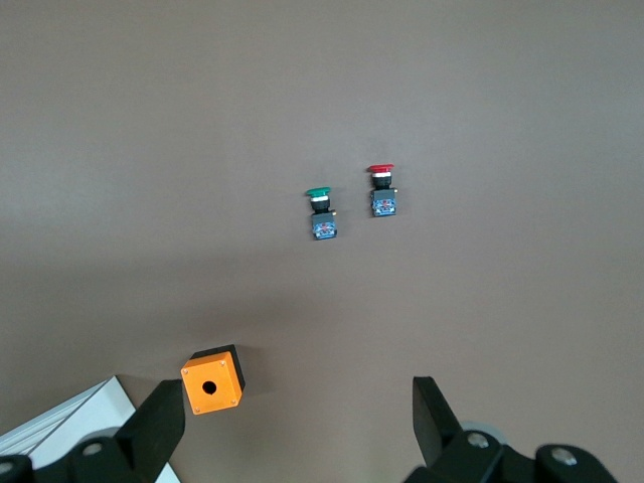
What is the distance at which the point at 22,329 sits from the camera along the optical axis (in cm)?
66.0

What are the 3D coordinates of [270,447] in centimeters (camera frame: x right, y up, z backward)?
(-9.7, -36.4, -68.9)

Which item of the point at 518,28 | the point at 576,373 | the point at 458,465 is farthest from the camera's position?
the point at 576,373

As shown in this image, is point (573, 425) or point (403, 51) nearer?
point (403, 51)

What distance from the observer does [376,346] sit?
2.164ft

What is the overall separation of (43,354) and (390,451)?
629mm

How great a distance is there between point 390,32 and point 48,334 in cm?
74.8

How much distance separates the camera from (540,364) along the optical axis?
66.2 cm

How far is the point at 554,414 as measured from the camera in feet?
2.215

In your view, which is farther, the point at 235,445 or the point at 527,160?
the point at 235,445

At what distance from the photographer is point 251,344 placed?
0.661m

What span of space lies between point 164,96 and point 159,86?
1.7cm

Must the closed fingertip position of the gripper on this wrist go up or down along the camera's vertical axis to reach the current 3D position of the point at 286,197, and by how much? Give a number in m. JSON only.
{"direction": "up", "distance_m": 0.132}

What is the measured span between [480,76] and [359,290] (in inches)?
15.04

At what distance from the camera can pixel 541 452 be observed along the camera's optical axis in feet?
0.317

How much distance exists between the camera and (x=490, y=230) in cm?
62.8

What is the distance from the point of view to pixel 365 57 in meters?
0.589

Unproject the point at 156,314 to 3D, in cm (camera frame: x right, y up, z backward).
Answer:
(-28.3, -12.0, -65.4)

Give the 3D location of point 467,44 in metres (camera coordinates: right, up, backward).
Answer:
(0.217, 0.300, -0.585)

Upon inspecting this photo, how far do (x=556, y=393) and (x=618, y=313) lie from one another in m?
0.171

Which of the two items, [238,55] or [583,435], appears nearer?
[238,55]

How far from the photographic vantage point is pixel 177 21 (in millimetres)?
583

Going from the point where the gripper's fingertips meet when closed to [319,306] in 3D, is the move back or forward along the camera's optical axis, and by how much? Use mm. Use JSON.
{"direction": "forward", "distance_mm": 486}

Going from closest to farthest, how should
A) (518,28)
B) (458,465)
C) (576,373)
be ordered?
(458,465) → (518,28) → (576,373)

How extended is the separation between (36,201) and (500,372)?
82.4 centimetres

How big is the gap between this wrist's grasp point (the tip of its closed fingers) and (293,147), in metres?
0.495

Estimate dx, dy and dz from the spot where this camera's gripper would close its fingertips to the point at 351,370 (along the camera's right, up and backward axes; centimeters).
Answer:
(5.8, -15.9, -50.3)
